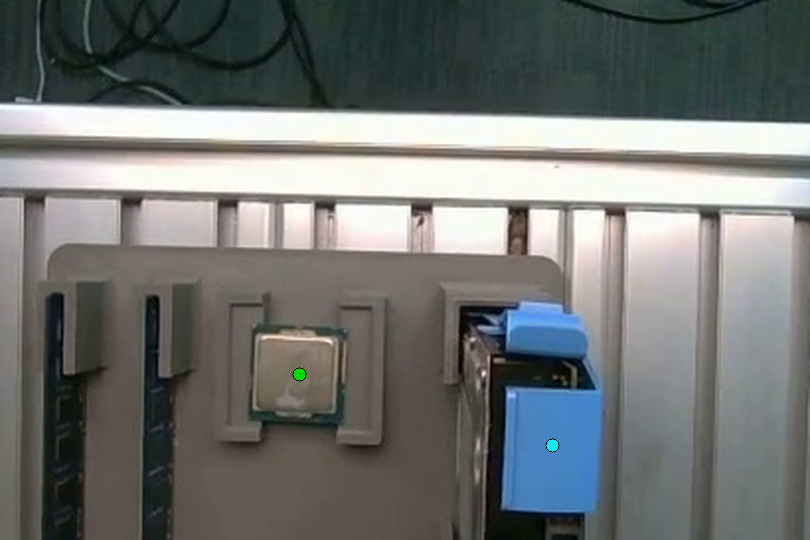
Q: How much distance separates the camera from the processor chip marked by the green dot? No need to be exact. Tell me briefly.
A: Roughly 30 centimeters from the viewpoint.
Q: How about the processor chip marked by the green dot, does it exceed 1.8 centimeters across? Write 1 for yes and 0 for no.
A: 1
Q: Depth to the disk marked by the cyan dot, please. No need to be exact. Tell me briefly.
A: Looks like 16 centimeters.
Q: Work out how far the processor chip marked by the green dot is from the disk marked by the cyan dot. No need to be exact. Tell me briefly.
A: Looks like 16 centimeters.
